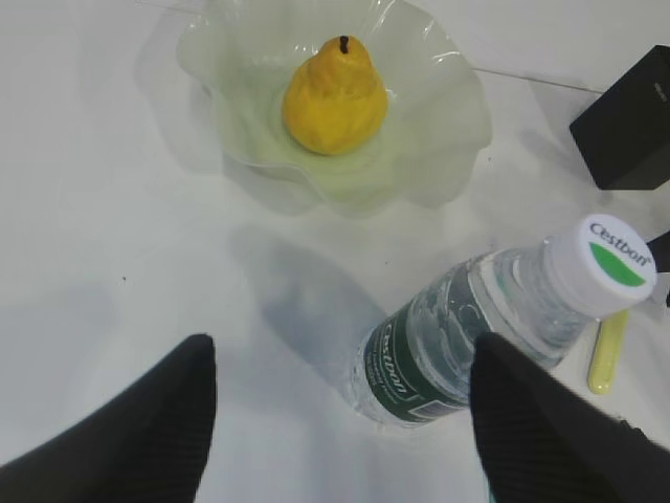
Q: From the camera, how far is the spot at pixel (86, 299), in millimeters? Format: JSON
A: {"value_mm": 280}
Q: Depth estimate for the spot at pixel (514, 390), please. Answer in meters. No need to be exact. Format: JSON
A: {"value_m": 0.09}
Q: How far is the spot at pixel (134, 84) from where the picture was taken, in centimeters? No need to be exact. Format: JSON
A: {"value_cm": 36}
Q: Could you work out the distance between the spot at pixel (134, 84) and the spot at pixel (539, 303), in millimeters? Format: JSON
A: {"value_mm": 300}
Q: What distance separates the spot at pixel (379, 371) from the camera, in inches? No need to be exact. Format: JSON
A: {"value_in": 10}
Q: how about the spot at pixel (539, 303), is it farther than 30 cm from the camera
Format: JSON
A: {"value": false}
